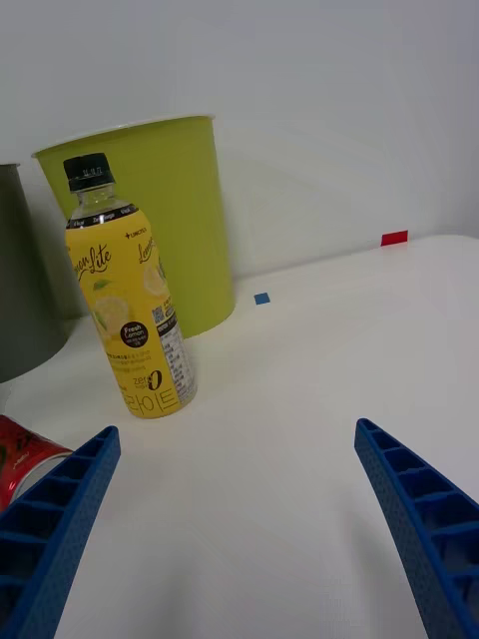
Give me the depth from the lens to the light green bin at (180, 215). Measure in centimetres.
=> Approximately 40.7 centimetres.
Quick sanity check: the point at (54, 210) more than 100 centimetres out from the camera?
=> No.
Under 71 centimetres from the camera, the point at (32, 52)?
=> Yes.
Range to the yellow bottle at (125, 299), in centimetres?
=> The camera is 28.2 centimetres from the yellow bottle at (125, 299).
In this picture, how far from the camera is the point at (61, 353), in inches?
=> Somewhere near 19.6 inches.
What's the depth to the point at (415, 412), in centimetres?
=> Estimated at 27.3 centimetres.
